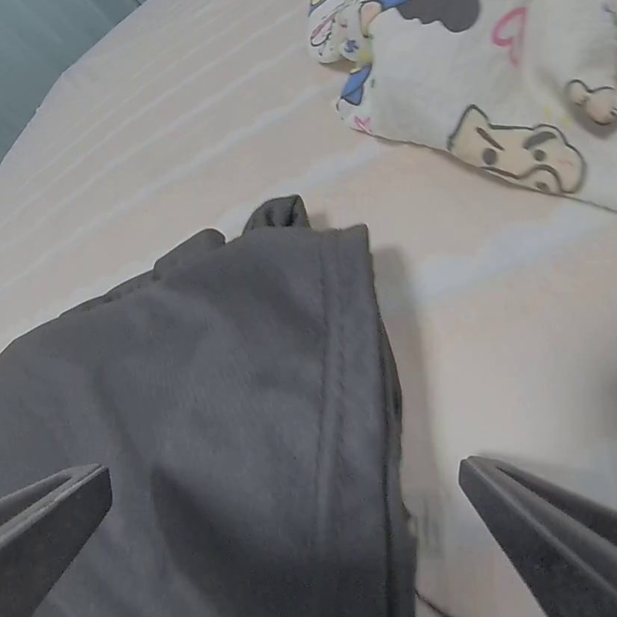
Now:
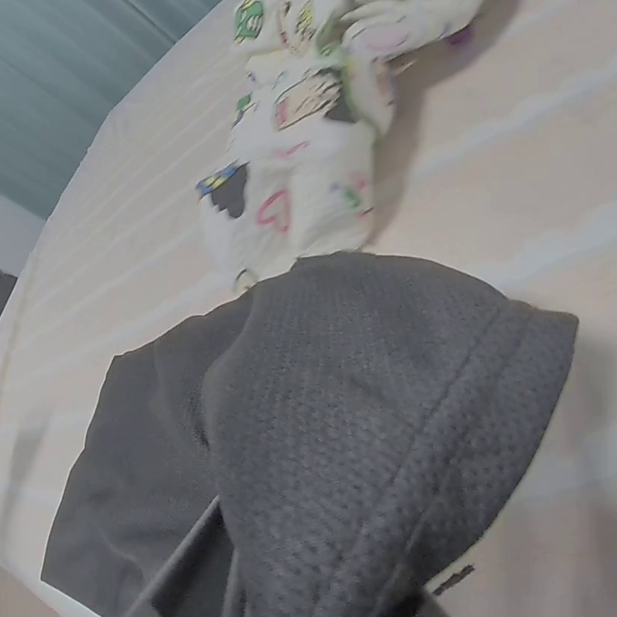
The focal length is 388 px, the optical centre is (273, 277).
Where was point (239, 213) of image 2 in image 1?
[467, 25]
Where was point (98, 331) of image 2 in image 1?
[94, 272]
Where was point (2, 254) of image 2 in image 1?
out of view
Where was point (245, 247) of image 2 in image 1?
[472, 73]
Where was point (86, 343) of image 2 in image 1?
[72, 292]
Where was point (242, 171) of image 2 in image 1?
out of view
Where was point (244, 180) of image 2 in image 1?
out of view
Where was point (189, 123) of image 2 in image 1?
[205, 43]
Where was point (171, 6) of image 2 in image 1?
out of view
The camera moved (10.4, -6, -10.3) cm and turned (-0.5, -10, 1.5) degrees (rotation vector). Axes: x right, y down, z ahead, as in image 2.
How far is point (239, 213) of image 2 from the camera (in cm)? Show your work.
Match in image 1: (467, 25)
Lens distortion: too large to triangulate
Depth by eye ≈ 20.5 cm
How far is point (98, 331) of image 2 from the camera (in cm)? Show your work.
Match in image 1: (94, 272)
Lens distortion: too large to triangulate
Depth by eye ≈ 38.7 cm
